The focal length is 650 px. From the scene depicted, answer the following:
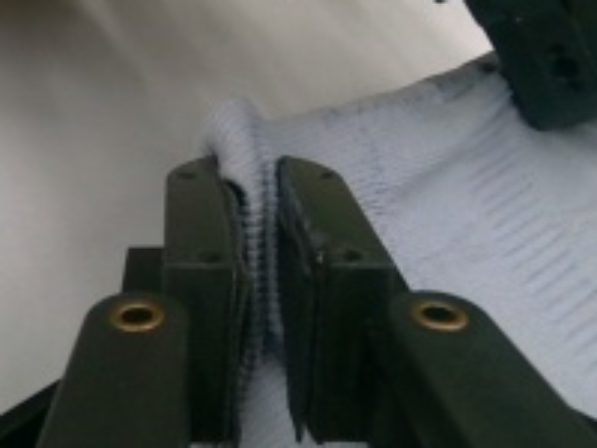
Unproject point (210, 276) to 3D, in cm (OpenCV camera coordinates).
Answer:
(-1.0, 0.6, 7.5)

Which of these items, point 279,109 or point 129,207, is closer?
point 129,207

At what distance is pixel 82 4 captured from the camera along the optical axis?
0.174 m

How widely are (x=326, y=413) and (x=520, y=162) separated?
0.356 ft

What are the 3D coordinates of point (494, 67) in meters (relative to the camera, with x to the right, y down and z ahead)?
(0.048, -0.040, 0.171)

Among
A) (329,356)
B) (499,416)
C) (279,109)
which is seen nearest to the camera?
(499,416)

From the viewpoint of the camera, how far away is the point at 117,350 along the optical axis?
6.3 centimetres

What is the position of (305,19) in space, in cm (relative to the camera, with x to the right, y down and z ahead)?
(0.2, -6.4, 20.2)

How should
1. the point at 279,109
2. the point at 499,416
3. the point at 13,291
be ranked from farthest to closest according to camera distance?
the point at 279,109 > the point at 13,291 > the point at 499,416

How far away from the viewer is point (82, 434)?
0.053 m

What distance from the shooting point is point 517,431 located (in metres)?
0.058

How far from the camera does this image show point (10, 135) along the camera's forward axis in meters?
0.143

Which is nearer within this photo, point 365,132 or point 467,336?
point 467,336

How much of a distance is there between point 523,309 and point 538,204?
2.7 cm

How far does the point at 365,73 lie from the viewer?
0.196 metres

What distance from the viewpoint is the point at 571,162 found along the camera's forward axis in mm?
172

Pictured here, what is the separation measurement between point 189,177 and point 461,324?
45mm

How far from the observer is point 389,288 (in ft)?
0.256

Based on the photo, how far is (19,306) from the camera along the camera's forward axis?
123 millimetres

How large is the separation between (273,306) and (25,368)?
54 mm

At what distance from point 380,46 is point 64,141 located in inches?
4.16

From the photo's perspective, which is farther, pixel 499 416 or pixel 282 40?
pixel 282 40
